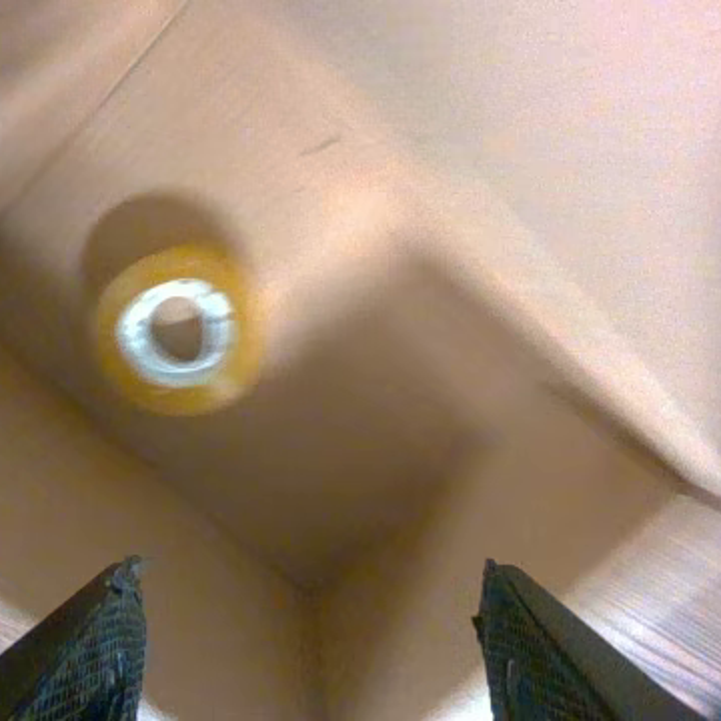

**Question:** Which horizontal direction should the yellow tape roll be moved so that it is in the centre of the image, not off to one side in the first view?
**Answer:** Right

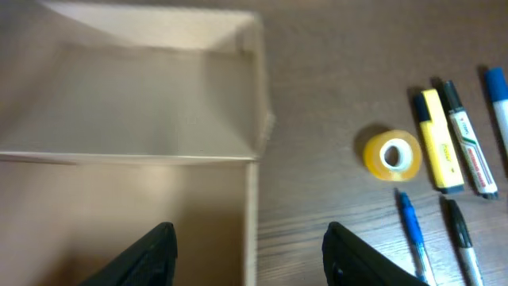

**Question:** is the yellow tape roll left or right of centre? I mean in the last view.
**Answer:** Right

